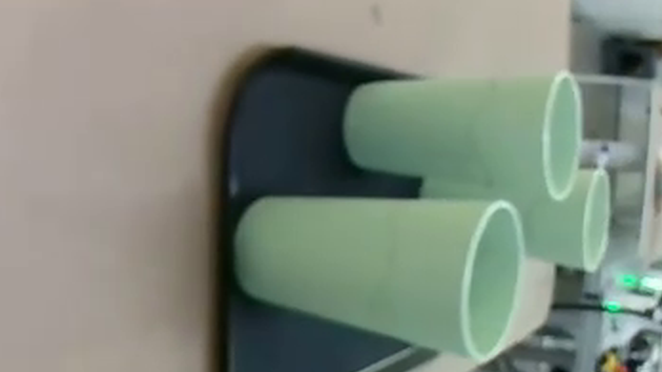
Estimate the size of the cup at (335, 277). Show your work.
True size ~ 16.9 cm
Edge pixels: (236, 276), (519, 281)
Size in the image = sqrt((519 - 236)**2 + (281 - 276)**2) = 283 px
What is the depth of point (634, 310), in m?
2.245
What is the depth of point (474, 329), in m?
0.396
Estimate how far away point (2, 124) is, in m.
0.278
